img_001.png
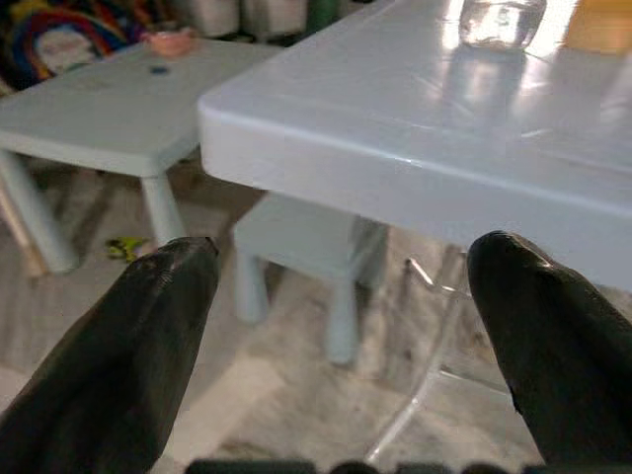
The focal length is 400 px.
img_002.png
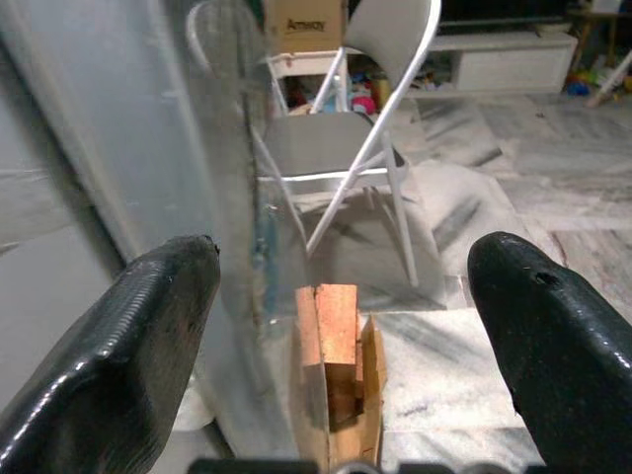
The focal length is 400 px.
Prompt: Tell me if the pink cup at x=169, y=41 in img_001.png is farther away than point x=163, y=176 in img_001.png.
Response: yes

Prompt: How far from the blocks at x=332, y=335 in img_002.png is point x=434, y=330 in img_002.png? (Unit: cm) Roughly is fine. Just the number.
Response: 34

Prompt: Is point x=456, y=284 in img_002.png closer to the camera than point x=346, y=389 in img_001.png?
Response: no

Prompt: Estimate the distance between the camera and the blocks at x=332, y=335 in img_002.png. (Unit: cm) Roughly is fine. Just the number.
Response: 82

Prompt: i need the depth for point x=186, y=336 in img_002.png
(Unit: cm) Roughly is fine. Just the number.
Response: 8

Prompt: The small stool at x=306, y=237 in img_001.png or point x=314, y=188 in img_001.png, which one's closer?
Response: point x=314, y=188 in img_001.png

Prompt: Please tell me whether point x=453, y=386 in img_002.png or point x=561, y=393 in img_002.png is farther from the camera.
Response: point x=453, y=386 in img_002.png

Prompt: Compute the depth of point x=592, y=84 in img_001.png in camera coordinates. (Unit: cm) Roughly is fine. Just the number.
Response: 27

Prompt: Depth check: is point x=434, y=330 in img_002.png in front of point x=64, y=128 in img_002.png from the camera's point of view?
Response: no

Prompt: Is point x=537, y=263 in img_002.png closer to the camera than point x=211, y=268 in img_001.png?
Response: yes

